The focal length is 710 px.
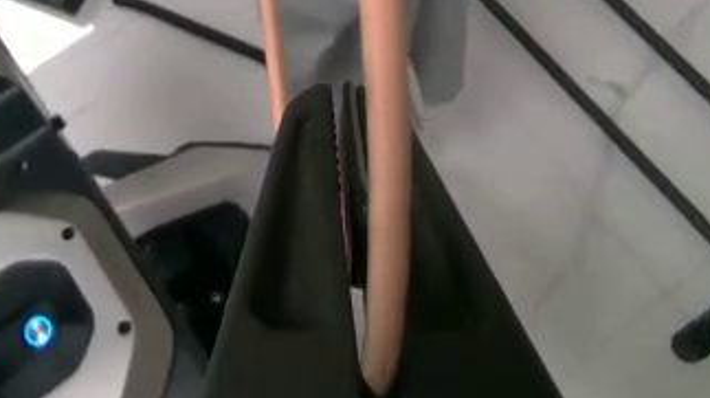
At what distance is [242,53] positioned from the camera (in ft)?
3.71

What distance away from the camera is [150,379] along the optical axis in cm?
36.5

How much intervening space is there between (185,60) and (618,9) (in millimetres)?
684

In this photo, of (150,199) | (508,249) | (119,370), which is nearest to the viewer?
(119,370)

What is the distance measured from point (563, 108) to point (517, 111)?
0.07 meters

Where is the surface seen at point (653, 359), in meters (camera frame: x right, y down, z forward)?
(0.387, 0.207, 0.994)

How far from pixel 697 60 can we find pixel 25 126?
988 mm

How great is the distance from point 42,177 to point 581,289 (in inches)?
31.53

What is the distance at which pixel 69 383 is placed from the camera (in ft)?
1.17

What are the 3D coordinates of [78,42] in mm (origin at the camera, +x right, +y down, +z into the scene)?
(-479, -268, 1162)

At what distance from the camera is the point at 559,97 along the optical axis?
107.9 cm

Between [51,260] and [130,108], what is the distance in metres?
0.81

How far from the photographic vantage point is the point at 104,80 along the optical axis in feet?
3.75

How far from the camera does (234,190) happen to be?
817mm

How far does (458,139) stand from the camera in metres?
1.07

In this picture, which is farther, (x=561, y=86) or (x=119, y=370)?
(x=561, y=86)

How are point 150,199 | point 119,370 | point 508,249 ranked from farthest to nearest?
point 508,249
point 150,199
point 119,370

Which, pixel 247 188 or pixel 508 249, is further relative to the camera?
pixel 508 249

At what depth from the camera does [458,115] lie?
1.08 meters

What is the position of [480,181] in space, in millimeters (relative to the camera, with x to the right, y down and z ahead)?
(179, -28, 1060)

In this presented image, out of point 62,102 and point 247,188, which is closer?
point 247,188

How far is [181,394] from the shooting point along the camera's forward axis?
1.247ft

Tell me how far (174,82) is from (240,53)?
0.12 metres
